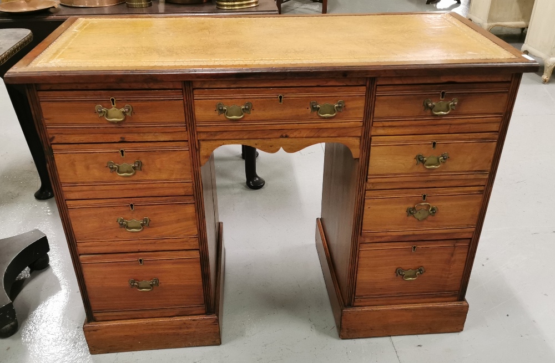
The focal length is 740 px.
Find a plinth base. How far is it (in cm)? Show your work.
Position in the image: (161, 325)
Endpoints: (90, 352), (222, 301)
Size in pixels = sqrt((222 - 90)^2 + (352 - 301)^2) = 142 px
Actual size: about 38.5 cm
Distance from the camera = focal length * actual size / size in pixels = 740 * 38.5 / 142 = 200.6 cm
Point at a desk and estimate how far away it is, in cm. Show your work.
Position in the image: (270, 102)
Endpoints: (48, 164), (499, 149)
Size in pixels = sqrt((499 - 48)^2 + (164 - 149)^2) = 451 px
Actual size: about 111.2 cm
Distance from the camera = focal length * actual size / size in pixels = 740 * 111.2 / 451 = 182.5 cm
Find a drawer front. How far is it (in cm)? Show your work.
Position in the image: (279, 106)
Endpoints: (196, 108), (364, 103)
Size in pixels = sqrt((364 - 196)^2 + (108 - 103)^2) = 168 px
Actual size: about 39.4 cm
Distance from the camera = focal length * actual size / size in pixels = 740 * 39.4 / 168 = 173.5 cm
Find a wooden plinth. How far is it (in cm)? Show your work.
Position in the image: (386, 312)
Endpoints: (326, 286), (461, 330)
Size in pixels = sqrt((461 - 326)^2 + (330 - 286)^2) = 142 px
Actual size: about 39.6 cm
Distance from the camera = focal length * actual size / size in pixels = 740 * 39.6 / 142 = 206.4 cm
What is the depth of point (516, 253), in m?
2.370
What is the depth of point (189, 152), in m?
1.777
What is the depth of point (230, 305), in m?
2.179
